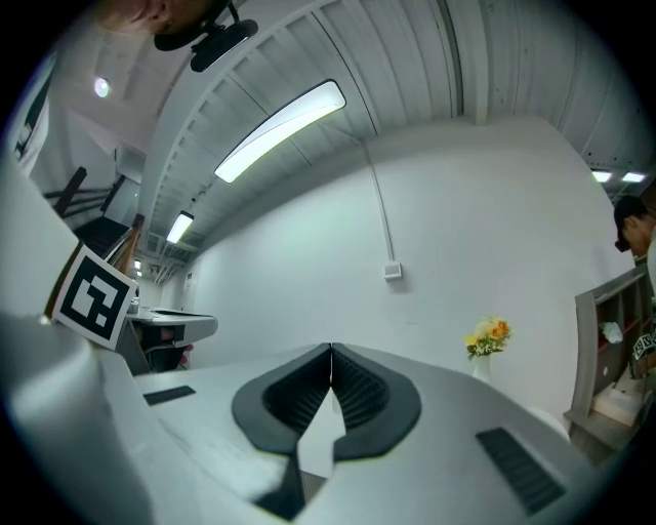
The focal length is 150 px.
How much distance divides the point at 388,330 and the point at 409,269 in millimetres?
318

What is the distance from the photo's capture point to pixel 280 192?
1.50 meters

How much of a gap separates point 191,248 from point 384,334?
3372 millimetres

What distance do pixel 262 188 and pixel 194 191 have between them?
0.91 meters

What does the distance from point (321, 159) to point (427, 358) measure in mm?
1729

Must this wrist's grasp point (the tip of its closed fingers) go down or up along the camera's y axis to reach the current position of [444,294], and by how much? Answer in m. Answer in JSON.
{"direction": "down", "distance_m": 0.087}

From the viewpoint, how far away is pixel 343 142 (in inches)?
47.61

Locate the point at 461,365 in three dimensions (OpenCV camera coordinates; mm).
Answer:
(570, 442, 483)

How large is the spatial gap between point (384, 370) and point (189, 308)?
124.77 inches

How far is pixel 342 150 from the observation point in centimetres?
124.4

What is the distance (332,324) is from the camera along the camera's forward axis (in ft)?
2.72

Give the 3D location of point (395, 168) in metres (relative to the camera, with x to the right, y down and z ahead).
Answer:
(0.442, -0.662, 0.928)

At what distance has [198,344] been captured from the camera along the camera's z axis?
1.58m

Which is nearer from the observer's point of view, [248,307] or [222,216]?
[248,307]

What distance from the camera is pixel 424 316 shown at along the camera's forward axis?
0.63 meters

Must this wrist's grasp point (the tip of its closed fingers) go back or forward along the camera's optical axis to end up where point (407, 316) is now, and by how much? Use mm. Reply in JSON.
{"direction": "forward", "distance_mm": 559}

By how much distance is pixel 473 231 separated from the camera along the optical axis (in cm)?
61.1

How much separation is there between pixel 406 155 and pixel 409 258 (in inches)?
31.09

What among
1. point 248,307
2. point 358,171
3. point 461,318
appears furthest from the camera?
point 248,307

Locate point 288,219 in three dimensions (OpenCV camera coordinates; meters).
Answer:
(-0.366, -0.383, 1.282)

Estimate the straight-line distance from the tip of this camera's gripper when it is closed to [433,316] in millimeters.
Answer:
714

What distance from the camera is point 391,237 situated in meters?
0.81

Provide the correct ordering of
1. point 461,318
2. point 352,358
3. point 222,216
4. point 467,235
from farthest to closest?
point 222,216
point 467,235
point 461,318
point 352,358

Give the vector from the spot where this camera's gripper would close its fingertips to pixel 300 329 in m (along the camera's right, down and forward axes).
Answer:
(-0.182, 0.354, 0.809)

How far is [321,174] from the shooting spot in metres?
1.27

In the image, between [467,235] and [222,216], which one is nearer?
[467,235]

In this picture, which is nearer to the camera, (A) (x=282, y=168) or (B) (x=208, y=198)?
(A) (x=282, y=168)
